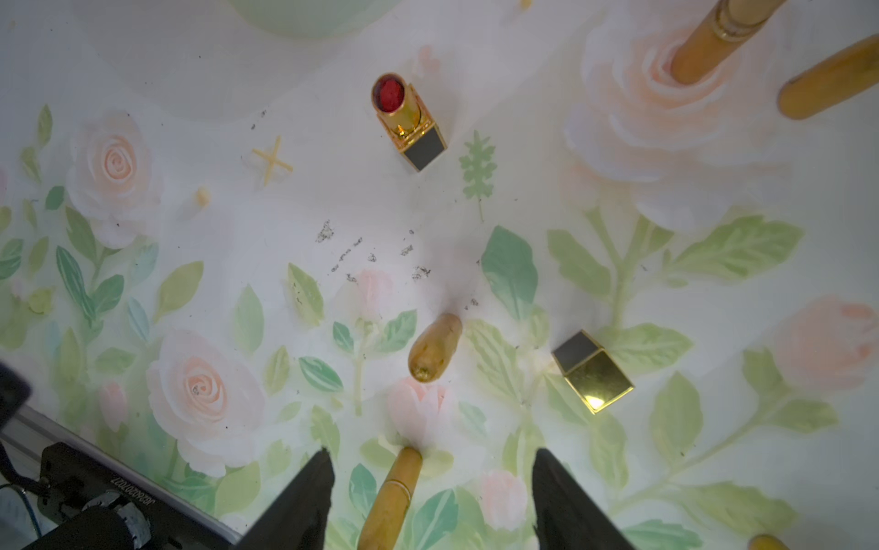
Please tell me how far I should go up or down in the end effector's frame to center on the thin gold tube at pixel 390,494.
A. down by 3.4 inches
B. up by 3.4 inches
A.

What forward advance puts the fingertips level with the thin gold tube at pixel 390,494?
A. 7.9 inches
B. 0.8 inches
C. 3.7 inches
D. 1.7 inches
D.

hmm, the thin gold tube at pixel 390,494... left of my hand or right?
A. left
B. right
A.

